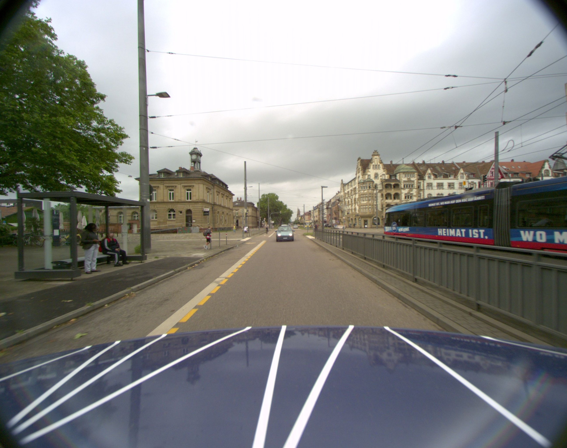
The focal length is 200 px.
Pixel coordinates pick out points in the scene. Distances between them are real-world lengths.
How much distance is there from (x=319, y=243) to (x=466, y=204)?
9.35 metres

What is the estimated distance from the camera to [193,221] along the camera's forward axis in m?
37.2

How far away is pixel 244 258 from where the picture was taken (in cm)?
1023

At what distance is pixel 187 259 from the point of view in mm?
9883

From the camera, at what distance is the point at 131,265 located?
8.31 m

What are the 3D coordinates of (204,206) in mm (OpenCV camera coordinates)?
(-15089, -3679, 37410)

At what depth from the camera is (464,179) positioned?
64842 mm

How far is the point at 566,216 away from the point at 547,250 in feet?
9.21

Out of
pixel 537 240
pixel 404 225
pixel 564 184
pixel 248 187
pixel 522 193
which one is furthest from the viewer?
pixel 248 187

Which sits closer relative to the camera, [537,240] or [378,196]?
[537,240]

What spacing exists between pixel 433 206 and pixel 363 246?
36.2ft

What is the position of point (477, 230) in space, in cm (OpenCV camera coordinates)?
(1074, 26, 1106)

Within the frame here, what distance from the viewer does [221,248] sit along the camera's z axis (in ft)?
47.4

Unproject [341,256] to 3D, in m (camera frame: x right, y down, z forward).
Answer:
(2.70, 1.43, 9.54)

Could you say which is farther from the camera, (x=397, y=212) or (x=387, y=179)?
(x=387, y=179)

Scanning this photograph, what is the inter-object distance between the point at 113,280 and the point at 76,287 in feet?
2.70

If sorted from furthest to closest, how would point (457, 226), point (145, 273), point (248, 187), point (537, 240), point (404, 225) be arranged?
point (248, 187) > point (404, 225) > point (457, 226) > point (537, 240) > point (145, 273)

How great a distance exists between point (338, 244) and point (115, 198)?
22.4 metres

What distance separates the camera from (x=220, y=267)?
8.30 m

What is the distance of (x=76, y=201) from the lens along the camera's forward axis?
5.46 meters

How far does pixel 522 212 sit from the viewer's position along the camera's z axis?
8.92 m

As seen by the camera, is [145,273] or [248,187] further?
[248,187]

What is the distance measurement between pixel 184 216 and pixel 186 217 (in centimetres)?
54
